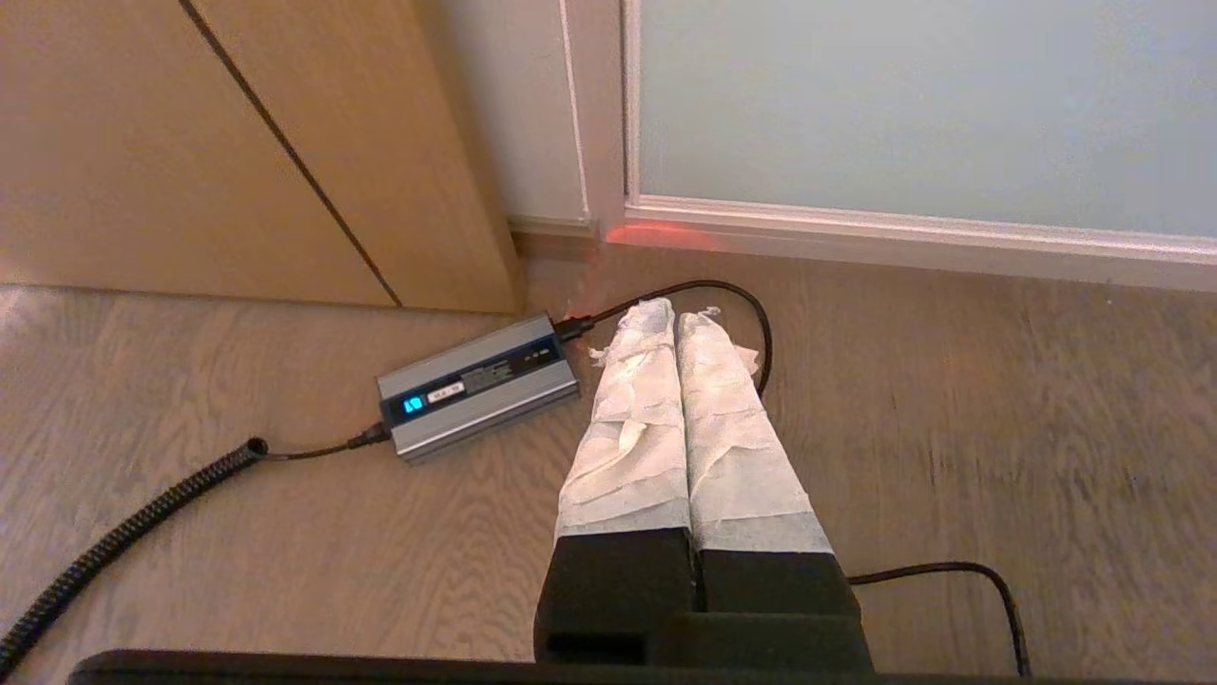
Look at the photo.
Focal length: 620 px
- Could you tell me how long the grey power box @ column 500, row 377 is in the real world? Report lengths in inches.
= 8.6
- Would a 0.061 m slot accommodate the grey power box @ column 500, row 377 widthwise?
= no
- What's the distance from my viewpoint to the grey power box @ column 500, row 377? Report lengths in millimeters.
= 730
